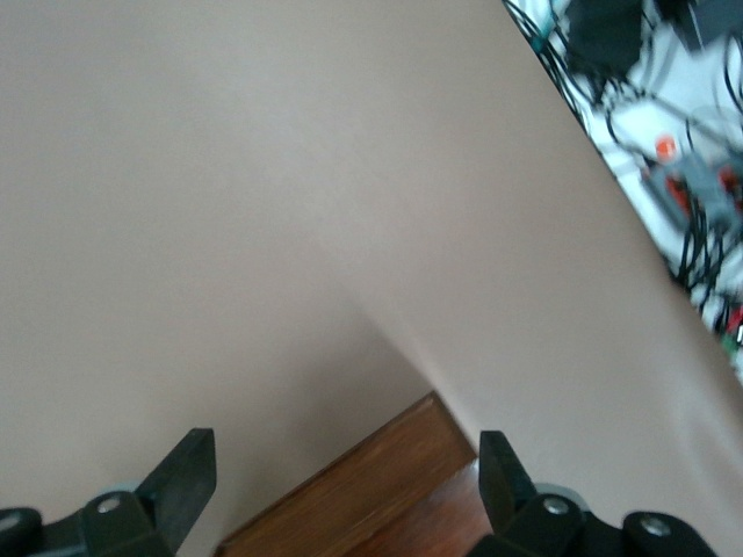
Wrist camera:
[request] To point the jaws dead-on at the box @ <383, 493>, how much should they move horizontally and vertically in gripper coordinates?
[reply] right: 1.8 centimeters, down: 15.9 centimeters
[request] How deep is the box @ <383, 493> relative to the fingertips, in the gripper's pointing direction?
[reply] 24.7 centimeters
